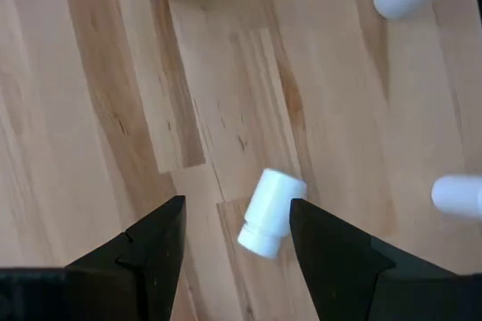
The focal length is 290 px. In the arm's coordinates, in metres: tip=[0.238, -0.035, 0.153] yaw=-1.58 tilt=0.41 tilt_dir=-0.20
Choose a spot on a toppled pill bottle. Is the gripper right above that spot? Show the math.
Toppled pill bottle: pixel (271, 214)
Going straight down, the gripper lands at: (212, 191)
Offset right in the picture ≈ 0.047 m
Offset up in the picture ≈ -0.018 m
Picture right, in the arm's axes = (cos(yaw), sin(yaw)) = (cos(-1.58), sin(-1.58)) = (-0.009, -1.000)
Picture up, in the arm's axes = (-sin(yaw), cos(yaw)) = (1.000, -0.009)
Move = offset right * picture right + offset up * picture up = 0.047 * (-0.009, -1.000) + (-0.018) * (1.000, -0.009) = (-0.018, -0.047) m
New position = tip + move = (0.238, -0.035) + (-0.018, -0.047) = (0.220, -0.082) m
Distance to move = sqrt((-0.018)^2 + (-0.047)^2) = 0.050 m
Lined up (within 0.02 m)? 0.050 >= 0.02, so no
